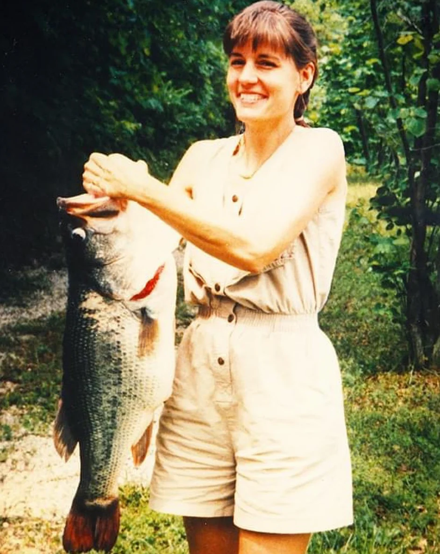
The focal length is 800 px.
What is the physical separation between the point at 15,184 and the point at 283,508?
186 inches

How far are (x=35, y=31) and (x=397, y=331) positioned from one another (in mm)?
3295

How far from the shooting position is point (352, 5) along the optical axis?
6430 mm

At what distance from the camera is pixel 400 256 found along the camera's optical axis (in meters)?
5.54

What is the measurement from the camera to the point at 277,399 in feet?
6.75

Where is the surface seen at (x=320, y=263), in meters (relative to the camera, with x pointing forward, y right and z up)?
(2.08, 0.26, 0.04)

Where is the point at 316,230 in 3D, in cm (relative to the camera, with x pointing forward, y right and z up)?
(205, 25, 12)

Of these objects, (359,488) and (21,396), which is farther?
(21,396)

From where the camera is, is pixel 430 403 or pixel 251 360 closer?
pixel 251 360

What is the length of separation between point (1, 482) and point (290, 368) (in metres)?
2.57

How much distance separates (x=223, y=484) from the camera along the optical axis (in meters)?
2.22

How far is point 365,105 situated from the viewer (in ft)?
16.6

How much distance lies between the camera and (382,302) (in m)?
6.88

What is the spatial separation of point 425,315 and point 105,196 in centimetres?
380

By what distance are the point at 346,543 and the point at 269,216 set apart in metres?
2.13

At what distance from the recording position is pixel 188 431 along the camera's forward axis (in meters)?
2.20

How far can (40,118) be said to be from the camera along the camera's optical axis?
5391 mm

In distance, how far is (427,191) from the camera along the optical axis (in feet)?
17.4

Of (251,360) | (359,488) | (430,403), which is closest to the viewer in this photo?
(251,360)

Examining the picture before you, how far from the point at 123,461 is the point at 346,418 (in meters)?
2.77

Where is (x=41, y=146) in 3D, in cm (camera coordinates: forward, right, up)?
(566, -126, 92)

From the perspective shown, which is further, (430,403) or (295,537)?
(430,403)

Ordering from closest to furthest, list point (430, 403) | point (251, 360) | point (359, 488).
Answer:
point (251, 360), point (359, 488), point (430, 403)
